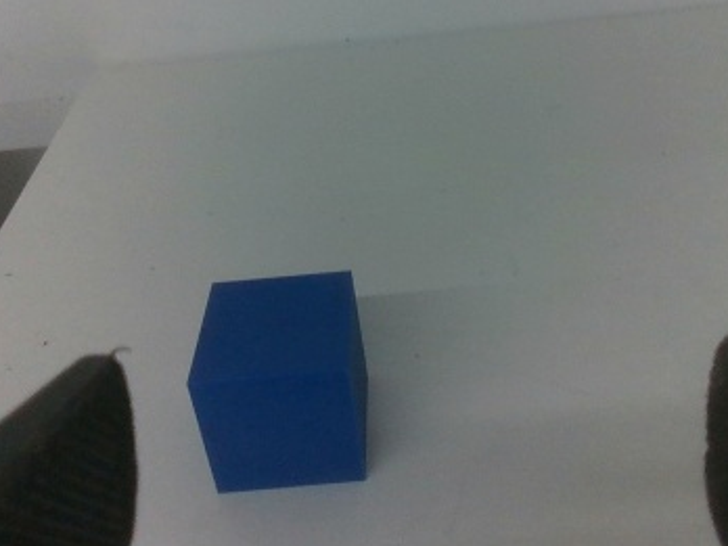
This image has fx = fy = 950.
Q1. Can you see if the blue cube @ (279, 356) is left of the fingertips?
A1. yes

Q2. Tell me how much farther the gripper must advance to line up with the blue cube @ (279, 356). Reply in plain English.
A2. Ignoring sideways offset, the blue cube @ (279, 356) is ahead of the fingertips along the gripper's pointing direction by 15 cm.

